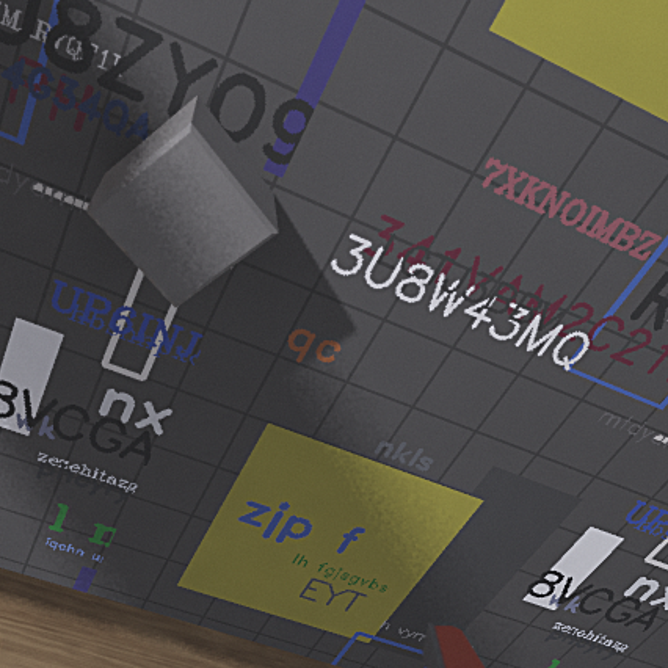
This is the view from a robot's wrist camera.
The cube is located 11.2 cm from the end effector's fingertips.
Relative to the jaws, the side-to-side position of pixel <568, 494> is 13.4 cm right.
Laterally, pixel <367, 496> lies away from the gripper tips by 5.4 cm right.
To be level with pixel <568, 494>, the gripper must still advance 14.4 cm.
